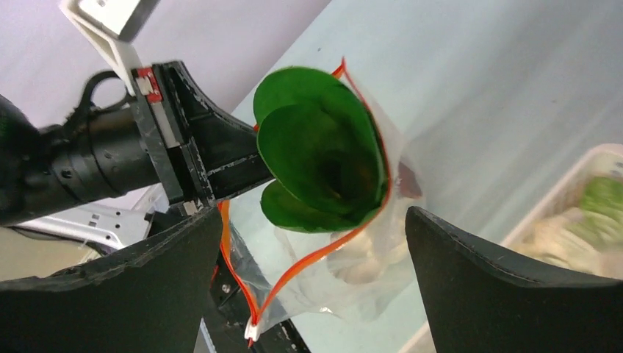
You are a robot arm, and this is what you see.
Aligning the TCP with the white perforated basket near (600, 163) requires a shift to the right.
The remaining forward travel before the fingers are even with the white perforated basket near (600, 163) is 111 mm.
